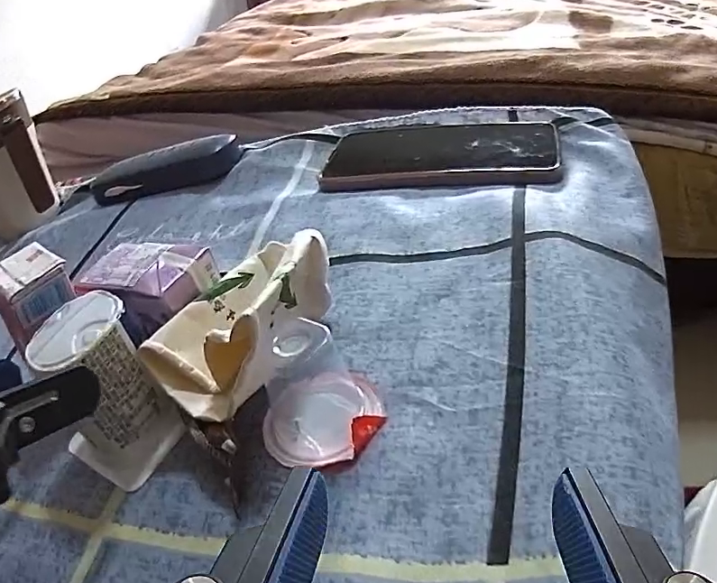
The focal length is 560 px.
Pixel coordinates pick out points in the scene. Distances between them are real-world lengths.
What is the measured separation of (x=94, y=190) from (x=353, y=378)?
360 millimetres

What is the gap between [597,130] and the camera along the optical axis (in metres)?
0.349

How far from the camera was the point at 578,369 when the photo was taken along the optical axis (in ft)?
0.633

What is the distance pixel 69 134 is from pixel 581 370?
86.9cm

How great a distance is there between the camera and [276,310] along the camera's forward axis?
7.84 inches

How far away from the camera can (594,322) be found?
20.8 cm

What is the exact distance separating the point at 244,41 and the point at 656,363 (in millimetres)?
1138

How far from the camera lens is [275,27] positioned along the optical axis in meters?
1.204

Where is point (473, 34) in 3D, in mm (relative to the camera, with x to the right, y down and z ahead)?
(190, -458, 897)

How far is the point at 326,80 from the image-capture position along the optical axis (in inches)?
27.98

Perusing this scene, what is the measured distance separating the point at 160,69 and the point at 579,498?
1.113 metres

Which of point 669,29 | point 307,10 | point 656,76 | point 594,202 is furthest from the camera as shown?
point 307,10

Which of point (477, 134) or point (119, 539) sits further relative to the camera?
point (477, 134)

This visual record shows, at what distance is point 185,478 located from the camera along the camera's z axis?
0.205m

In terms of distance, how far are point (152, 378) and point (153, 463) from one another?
1.41 inches

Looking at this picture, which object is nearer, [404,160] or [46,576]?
[46,576]

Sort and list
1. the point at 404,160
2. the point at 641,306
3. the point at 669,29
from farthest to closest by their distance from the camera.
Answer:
the point at 669,29 > the point at 404,160 > the point at 641,306

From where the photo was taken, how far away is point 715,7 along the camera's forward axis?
3.349 ft

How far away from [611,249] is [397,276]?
0.107 metres

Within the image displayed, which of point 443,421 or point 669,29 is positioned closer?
point 443,421

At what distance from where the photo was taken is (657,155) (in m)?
0.610

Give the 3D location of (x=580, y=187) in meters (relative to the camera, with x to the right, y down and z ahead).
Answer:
(0.129, -0.064, 0.307)

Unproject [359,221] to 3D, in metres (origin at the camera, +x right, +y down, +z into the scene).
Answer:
(0.000, -0.040, 0.318)
